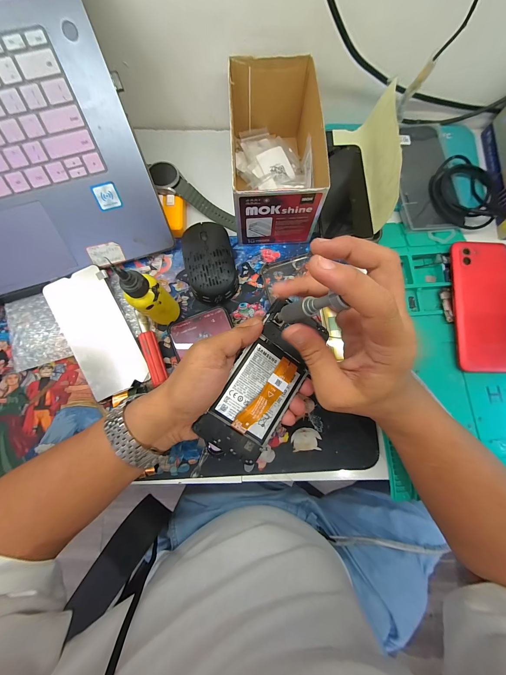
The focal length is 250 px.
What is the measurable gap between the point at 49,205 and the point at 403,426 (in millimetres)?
421

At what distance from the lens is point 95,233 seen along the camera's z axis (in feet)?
0.975

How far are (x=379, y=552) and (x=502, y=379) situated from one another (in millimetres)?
349

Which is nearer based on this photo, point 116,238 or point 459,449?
point 459,449

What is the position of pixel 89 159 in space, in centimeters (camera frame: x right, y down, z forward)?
(-17.3, -18.9, 26.5)

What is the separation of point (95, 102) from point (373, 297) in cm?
32.5

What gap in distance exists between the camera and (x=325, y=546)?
0.355m

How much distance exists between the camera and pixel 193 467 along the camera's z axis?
28.5cm

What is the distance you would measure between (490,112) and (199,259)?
1.550 ft

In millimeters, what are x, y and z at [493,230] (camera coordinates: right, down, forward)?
(336, -149, 348)

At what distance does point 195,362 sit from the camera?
0.662 ft

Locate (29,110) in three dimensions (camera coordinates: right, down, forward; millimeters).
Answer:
(-215, -217, 239)

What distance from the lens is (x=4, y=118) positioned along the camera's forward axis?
0.778 feet

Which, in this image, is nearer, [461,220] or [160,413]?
[160,413]

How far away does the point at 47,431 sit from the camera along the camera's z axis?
0.945 feet

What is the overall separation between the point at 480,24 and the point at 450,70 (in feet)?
0.124

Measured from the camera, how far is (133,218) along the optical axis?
0.979ft

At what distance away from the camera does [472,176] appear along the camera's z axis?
350mm

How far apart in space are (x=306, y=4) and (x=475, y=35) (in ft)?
0.659

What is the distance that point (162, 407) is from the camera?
0.208m

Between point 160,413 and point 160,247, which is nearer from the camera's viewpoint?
point 160,413
